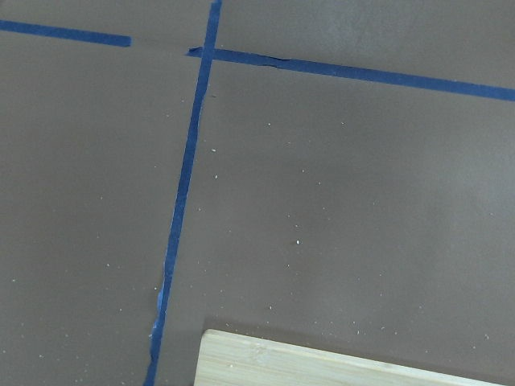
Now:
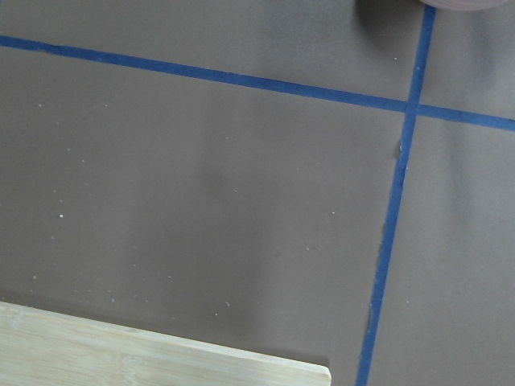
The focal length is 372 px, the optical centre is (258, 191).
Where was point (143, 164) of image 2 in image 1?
[387, 185]
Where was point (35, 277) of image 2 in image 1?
[271, 308]
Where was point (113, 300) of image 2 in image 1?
[358, 332]
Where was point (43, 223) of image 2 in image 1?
[277, 250]
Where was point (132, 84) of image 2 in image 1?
[372, 98]
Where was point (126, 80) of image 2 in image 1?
[365, 95]
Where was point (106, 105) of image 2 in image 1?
[344, 122]
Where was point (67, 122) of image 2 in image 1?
[301, 142]
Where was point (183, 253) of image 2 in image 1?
[435, 281]
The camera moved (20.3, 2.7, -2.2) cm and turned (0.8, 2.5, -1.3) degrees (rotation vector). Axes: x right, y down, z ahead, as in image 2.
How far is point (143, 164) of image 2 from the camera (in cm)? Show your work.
Match in image 1: (387, 185)
Lens distortion: small
Corrected for the turn = (387, 185) rotated by (-0.8, -2.5, 1.3) degrees = (369, 193)
Shift in x = 369 - 143 = 226 px
Pixels from centre = 369 - 258 = 111 px
Depth = (focal length * move right - pixels from centre * move ahead) / shift = (372 * 20.3 - 111 * (-2.2)) / 226 = (7551.6 - (-244.2)) / 226 = 7795.8 / 226 = 34.5 cm
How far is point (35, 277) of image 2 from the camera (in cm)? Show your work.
Match in image 1: (271, 308)
Lens distortion: small
Corrected for the turn = (271, 308) rotated by (-0.8, -2.5, 1.3) degrees = (252, 314)
Shift in x = 252 - 35 = 217 px
Pixels from centre = 252 - 258 = -6 px
Depth = (focal length * move right - pixels from centre * move ahead) / shift = (372 * 20.3 - (-6) * (-2.2)) / 217 = (7551.6 - 13.2) / 217 = 7538.4 / 217 = 34.7 cm
